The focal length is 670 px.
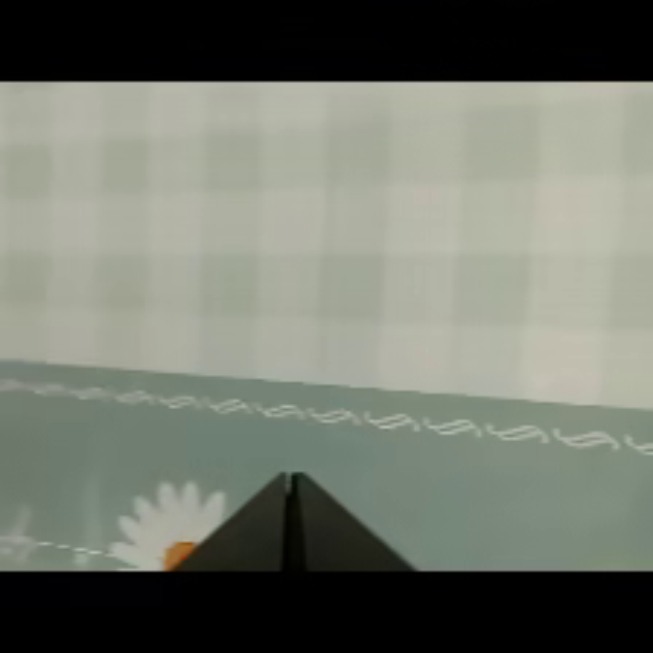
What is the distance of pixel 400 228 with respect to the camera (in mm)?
387

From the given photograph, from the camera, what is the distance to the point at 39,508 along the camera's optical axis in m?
0.500

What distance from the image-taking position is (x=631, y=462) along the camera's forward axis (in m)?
0.362

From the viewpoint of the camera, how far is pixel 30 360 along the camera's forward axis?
0.485 m

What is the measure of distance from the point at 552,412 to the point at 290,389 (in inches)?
6.05

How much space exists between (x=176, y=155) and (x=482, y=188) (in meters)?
0.192

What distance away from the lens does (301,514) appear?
163mm

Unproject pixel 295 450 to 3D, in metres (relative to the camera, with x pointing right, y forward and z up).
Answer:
(0.008, 0.424, -0.056)

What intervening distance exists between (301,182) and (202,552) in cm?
30.7

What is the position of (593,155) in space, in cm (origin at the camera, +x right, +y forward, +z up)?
(16.1, 35.0, 10.8)

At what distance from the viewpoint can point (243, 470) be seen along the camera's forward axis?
43.8cm

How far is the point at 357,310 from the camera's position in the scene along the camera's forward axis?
15.76 inches

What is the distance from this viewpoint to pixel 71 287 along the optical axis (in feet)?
1.525

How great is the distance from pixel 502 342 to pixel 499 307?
0.020 metres

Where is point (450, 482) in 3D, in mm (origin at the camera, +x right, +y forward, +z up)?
(99, 396, -71)

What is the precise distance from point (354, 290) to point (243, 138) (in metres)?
0.118

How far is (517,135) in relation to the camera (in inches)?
14.29

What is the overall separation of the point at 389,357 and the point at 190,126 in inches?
7.59
